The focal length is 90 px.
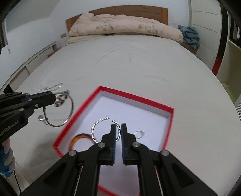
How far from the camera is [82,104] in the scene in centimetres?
27.0

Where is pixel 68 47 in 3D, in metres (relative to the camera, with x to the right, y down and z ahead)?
(-0.717, -0.714, 1.024)

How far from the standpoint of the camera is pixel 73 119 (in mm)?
204

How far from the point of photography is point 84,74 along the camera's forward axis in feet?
1.297

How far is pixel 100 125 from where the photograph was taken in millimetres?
212

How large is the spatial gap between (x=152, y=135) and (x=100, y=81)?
10.06 inches

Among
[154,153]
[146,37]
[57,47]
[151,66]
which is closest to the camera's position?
[154,153]

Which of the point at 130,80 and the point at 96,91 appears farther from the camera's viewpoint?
the point at 130,80

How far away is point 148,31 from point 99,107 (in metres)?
1.137

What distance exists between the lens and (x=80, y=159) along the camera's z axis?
0.059 m

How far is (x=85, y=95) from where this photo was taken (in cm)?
29.4

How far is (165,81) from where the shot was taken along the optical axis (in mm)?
315

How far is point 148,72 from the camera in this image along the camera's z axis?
359 millimetres

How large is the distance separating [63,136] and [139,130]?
0.182 meters

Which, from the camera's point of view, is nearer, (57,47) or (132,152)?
(132,152)

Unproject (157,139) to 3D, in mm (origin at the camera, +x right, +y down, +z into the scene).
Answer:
(81, 89, 180)

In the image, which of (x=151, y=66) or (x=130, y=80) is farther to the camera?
(x=151, y=66)

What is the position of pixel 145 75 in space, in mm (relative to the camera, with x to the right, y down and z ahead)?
(97, -85, 344)

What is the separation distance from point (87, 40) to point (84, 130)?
1330mm

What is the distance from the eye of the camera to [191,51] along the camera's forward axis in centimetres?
104.3

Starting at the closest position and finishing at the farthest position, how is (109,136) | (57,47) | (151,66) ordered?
(109,136), (151,66), (57,47)

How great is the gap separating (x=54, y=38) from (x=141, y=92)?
2.330 meters

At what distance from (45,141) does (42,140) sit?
0.056 ft
